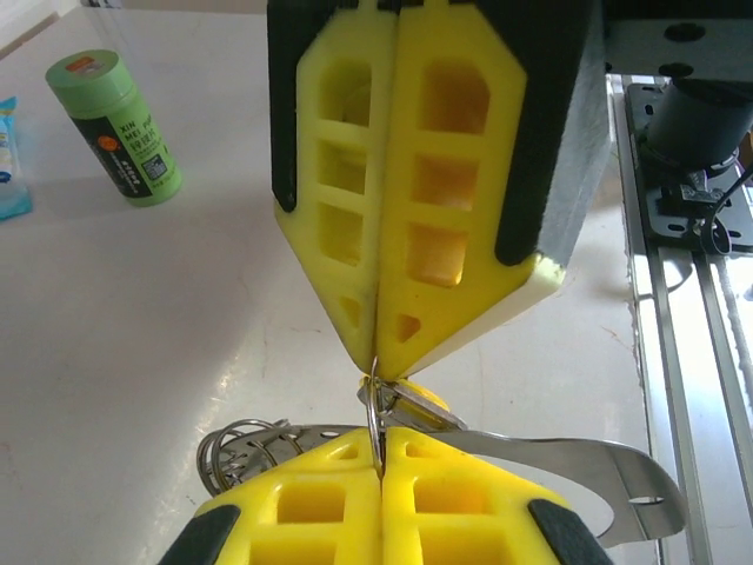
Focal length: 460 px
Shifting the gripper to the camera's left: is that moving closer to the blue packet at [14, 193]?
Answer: yes
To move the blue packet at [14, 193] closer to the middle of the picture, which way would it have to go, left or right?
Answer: right
